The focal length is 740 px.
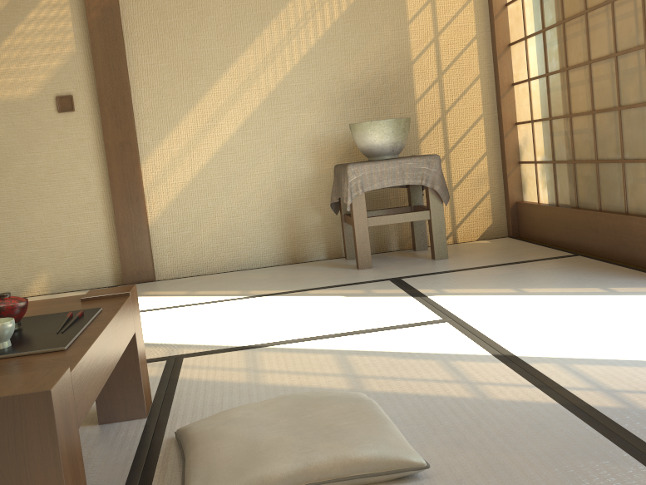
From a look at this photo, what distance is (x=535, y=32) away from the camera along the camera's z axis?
430 cm

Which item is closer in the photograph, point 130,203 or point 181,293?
point 181,293

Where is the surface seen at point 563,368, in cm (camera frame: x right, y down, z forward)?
(66, 35, 205)

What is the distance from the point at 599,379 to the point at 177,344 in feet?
5.10

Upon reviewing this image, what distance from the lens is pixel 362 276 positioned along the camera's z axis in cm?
390

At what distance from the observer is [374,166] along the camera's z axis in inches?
160

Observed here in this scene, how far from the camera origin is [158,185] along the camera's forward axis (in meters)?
4.59

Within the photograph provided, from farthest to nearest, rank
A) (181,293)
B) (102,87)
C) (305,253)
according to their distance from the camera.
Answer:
(305,253), (102,87), (181,293)

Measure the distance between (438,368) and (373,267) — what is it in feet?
6.56

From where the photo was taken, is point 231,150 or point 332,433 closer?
point 332,433

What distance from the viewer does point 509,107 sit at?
473 cm

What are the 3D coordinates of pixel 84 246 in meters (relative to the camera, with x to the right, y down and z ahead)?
(-1.49, 0.03, 4.58)

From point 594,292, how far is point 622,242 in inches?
28.4

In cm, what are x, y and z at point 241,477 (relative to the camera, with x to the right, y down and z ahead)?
(-16, 45, 142)

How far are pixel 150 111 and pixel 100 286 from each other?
1142 millimetres

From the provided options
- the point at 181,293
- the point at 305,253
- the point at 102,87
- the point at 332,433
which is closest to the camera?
the point at 332,433

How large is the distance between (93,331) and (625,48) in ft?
9.27

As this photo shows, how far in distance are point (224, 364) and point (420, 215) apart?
78.3 inches

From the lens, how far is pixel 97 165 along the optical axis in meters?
4.54

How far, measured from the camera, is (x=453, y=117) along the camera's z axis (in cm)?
477

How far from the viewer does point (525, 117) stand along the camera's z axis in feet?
15.1

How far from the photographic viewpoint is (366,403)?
5.56 feet

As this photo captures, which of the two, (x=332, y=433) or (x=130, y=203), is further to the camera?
(x=130, y=203)
